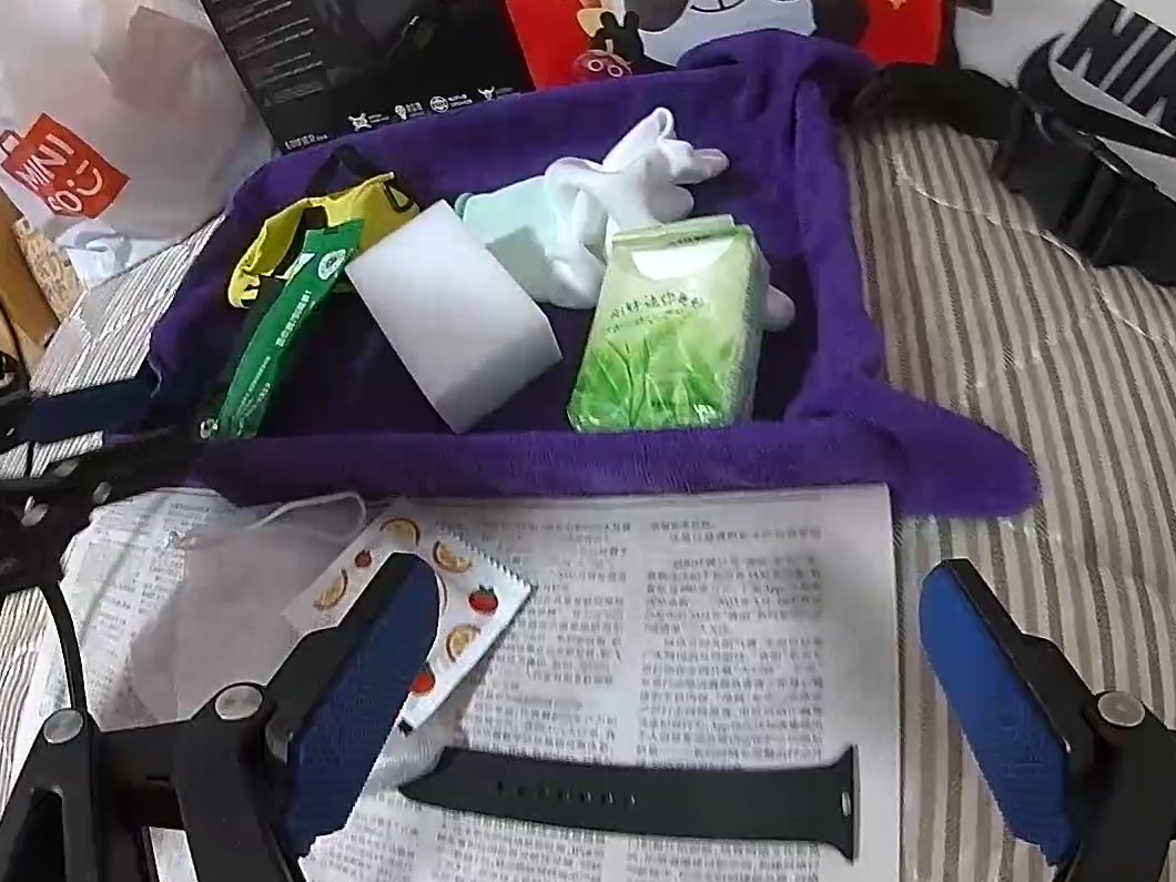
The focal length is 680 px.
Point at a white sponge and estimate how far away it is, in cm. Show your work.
Pixel: (458, 320)
Edges: (397, 353), (508, 273)
Apparent size = sqrt((508 - 397)**2 + (353 - 273)**2) = 137 px
Actual size ~ 4.9 cm
Distance = focal length * actual size / apparent size = 680 * 4.9 / 137 = 24.3 cm
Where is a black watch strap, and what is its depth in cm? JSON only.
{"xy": [779, 806], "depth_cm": 15.2}
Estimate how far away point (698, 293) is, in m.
0.214
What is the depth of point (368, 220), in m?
0.289
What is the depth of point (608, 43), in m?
0.324
